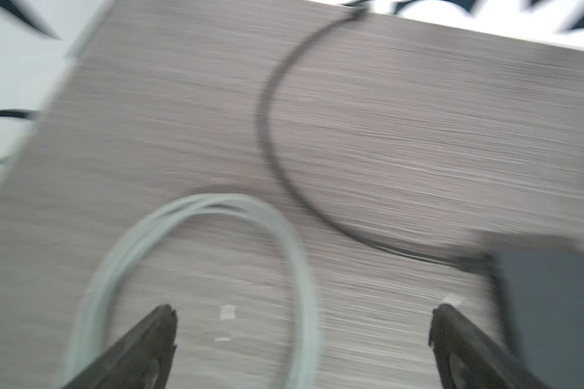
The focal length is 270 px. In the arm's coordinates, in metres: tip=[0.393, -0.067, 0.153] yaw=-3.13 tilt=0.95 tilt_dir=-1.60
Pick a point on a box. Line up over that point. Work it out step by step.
Box: pixel (571, 313)
Where the gripper would land: (289, 321)
Error right in the picture ≈ 0.222 m
Error up in the picture ≈ 0.002 m
Picture right, in the arm's axes = (cos(yaw), sin(yaw)) = (cos(-3.13), sin(-3.13)) = (-1.000, -0.012)
Picture up, in the arm's axes = (-sin(yaw), cos(yaw)) = (0.012, -1.000)
Move = error right · picture right + error up · picture up = 0.222 · (-1.000, -0.012) + 0.002 · (0.012, -1.000) = (-0.222, -0.005) m
Goal = tip + move = (0.393, -0.067) + (-0.222, -0.005) = (0.171, -0.072) m
Length of the move = √((-0.222)² + (-0.005)²) = 0.222 m
Lined up before moving (within 0.02 m)? 0.222 ≥ 0.02, so no
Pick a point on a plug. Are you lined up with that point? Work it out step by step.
Plug: pixel (478, 264)
Where the gripper would land: (289, 321)
Error right in the picture ≈ 0.160 m
Error up in the picture ≈ 0.039 m
Picture right, in the arm's axes = (cos(yaw), sin(yaw)) = (cos(-3.13), sin(-3.13)) = (-1.000, -0.012)
Picture up, in the arm's axes = (-sin(yaw), cos(yaw)) = (0.012, -1.000)
Move = error right · picture right + error up · picture up = 0.160 · (-1.000, -0.012) + 0.039 · (0.012, -1.000) = (-0.160, -0.041) m
Goal = tip + move = (0.393, -0.067) + (-0.160, -0.041) = (0.233, -0.108) m
Length of the move = √((-0.160)² + (-0.041)²) = 0.165 m
Lined up (within 0.02 m)? 0.165 ≥ 0.02, so no
